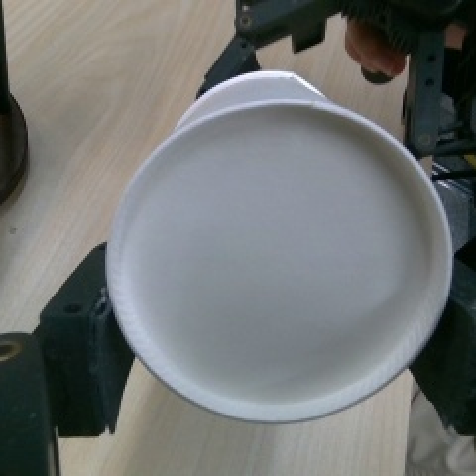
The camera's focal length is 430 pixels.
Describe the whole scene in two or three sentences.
A round white object with a raised rim is held between black gripper fingers above a light wooden surface. Another white item is partly visible behind it. More black mechanical parts and part of a person's hand appear near the top right.
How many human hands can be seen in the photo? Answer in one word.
One
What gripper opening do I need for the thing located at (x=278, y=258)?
5.6 cm.
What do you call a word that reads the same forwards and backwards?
A palindrome
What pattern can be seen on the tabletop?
It has a pale wood grain with fine streaks.
